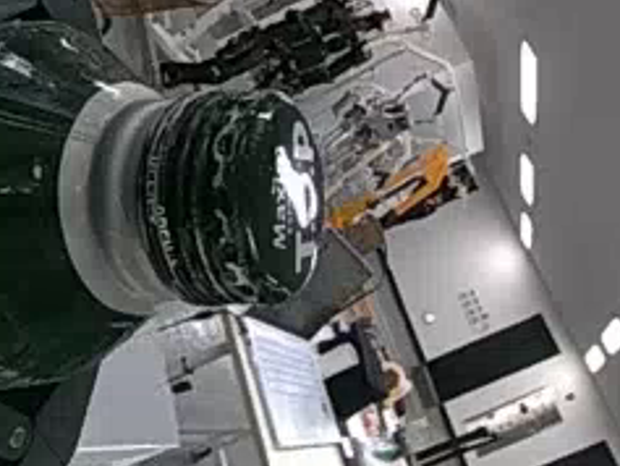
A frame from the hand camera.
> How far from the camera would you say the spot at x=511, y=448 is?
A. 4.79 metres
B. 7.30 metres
B. 7.30 metres
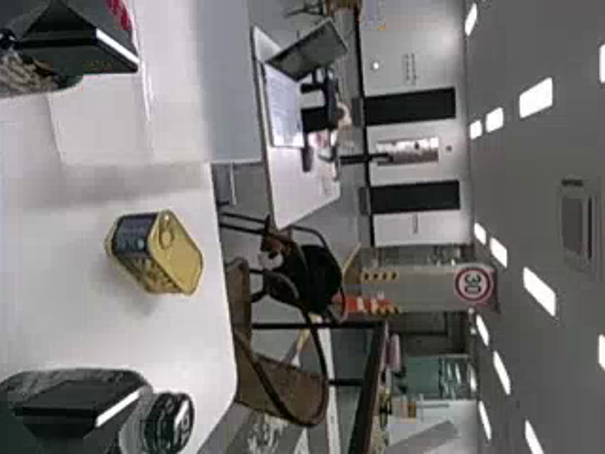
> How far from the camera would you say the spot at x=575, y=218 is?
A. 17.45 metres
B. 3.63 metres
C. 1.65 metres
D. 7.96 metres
B. 3.63 metres
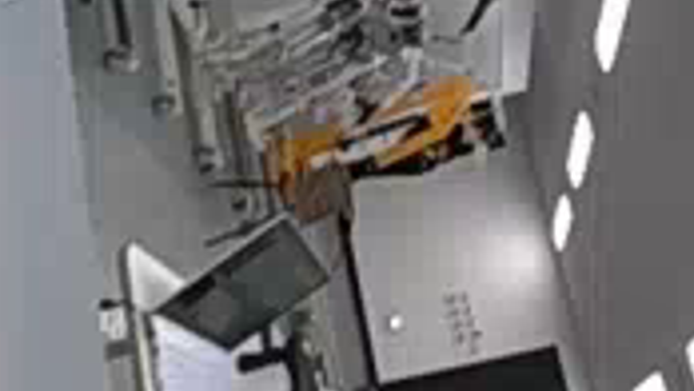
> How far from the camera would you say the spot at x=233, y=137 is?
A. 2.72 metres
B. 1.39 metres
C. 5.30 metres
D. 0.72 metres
C. 5.30 metres
